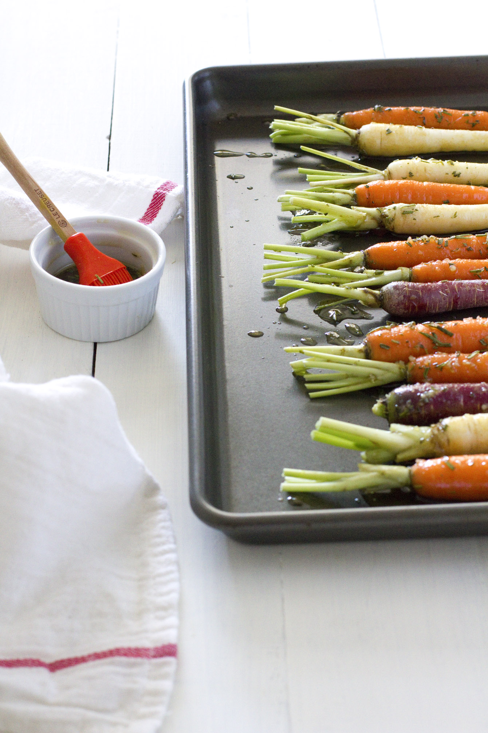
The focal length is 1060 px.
Q: So how far away from us is the white ramekin seen at (99, 301) in this picture?
A: 69.9 cm
Q: How much is the width of the white ramekin seen at (99, 301)?
A: 8.9 cm
Q: Compute the depth of the red silicone brush head seen at (94, 263) in camera coordinates.
A: 71.5 cm
